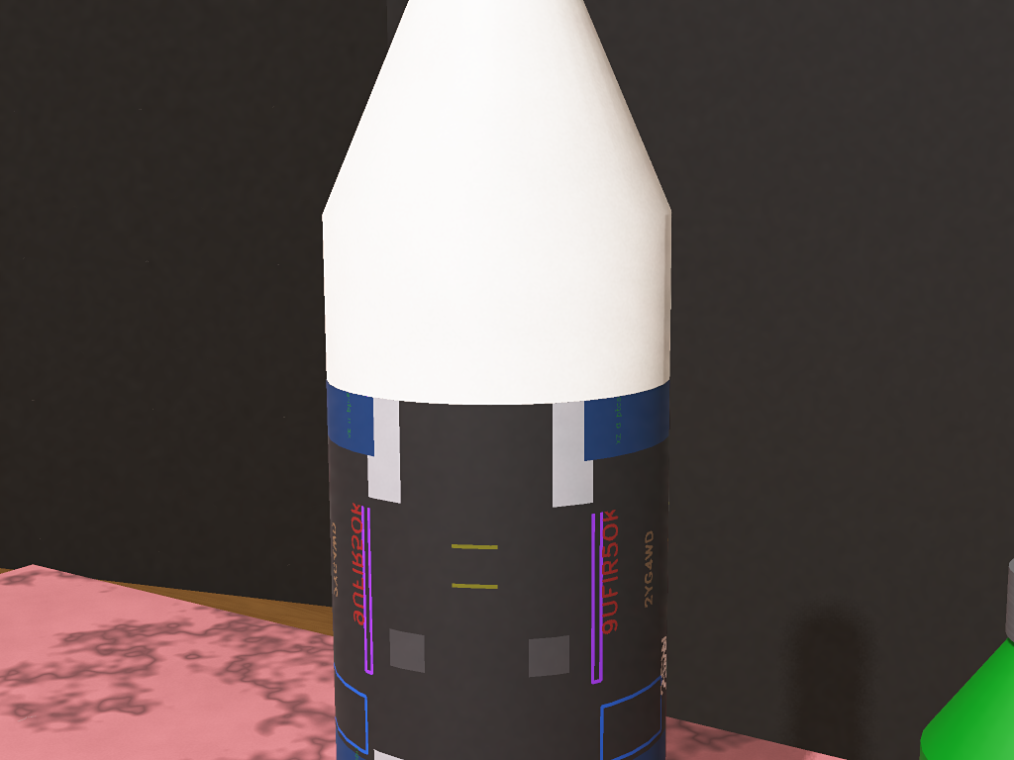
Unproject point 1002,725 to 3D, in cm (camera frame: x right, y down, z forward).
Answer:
(9.1, 6.4, 26.6)

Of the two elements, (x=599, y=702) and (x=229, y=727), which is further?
(x=229, y=727)

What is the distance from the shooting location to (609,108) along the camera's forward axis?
29.7 centimetres

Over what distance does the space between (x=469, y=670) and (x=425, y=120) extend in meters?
0.111

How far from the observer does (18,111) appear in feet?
10.576

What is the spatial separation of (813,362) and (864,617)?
0.463 ft

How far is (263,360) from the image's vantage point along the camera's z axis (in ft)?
10.170

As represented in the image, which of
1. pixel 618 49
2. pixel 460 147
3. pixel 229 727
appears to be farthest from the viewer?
pixel 618 49

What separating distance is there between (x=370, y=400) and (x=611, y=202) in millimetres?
63

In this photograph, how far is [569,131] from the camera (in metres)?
0.288

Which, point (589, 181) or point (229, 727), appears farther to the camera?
point (229, 727)

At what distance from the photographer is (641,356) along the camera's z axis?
11.73 inches

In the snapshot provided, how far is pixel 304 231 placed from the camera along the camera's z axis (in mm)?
3018

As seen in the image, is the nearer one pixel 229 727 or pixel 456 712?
pixel 456 712

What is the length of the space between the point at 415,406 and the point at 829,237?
522 mm

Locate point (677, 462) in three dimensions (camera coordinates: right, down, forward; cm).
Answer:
(9.9, 4.8, 83.8)

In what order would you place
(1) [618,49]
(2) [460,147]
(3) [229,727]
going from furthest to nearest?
(1) [618,49]
(3) [229,727]
(2) [460,147]

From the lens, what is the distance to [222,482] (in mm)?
3184

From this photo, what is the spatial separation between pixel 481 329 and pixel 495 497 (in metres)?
0.034

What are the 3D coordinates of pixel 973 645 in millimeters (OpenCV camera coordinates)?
(243, 138, 754)

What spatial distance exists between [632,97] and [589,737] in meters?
0.574

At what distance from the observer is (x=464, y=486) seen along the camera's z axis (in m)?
0.288

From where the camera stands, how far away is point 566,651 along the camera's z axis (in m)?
0.296
